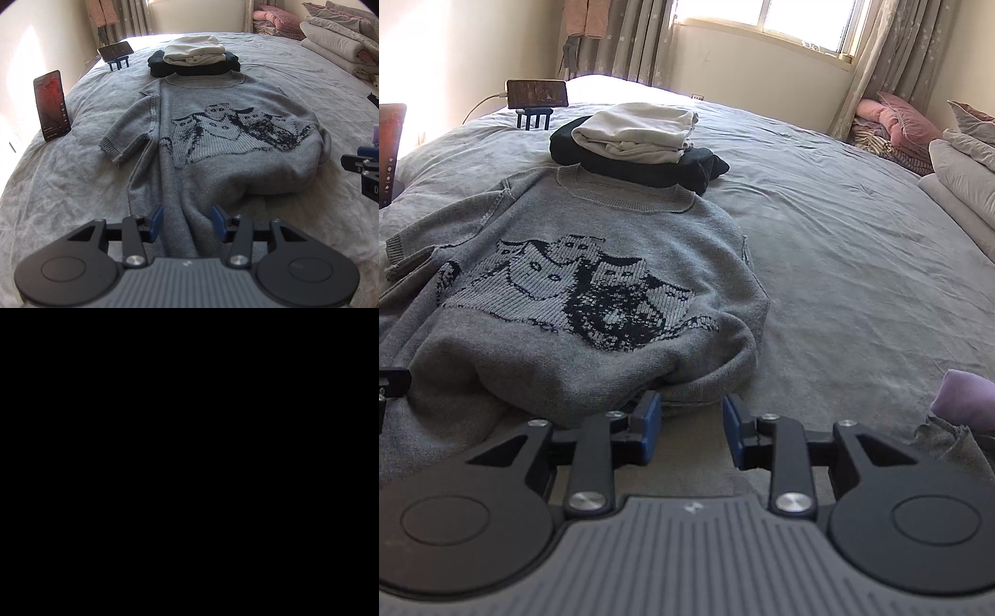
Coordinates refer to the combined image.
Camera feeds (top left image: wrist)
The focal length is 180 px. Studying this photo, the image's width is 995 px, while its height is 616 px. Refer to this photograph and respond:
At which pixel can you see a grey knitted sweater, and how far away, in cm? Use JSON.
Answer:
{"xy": [213, 166], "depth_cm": 20.5}

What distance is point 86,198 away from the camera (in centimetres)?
22.2

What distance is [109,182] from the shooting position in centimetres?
24.0

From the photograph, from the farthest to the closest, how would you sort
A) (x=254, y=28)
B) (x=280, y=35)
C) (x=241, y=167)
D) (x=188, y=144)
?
(x=254, y=28) > (x=280, y=35) > (x=188, y=144) > (x=241, y=167)

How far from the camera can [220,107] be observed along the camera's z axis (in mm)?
333

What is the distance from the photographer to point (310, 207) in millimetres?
180

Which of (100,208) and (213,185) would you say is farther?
(100,208)

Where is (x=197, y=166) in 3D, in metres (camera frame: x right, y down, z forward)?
(0.013, 0.000, 0.215)

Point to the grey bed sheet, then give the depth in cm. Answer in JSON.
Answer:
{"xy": [59, 178], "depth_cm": 24.5}

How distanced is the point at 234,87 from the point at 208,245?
1.187 ft

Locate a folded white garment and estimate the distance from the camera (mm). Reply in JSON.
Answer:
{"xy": [194, 51], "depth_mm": 423}

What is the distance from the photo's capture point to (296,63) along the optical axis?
58.2 centimetres

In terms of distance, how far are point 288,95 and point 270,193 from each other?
0.32 meters

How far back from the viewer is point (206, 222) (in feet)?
0.58

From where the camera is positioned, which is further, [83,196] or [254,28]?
[254,28]

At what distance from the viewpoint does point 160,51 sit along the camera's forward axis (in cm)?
51.7

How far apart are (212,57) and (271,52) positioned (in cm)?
51.9

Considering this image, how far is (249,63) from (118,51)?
53.3cm

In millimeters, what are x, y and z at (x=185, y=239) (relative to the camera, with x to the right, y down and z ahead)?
(-1, 72, 165)

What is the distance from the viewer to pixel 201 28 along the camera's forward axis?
1865mm
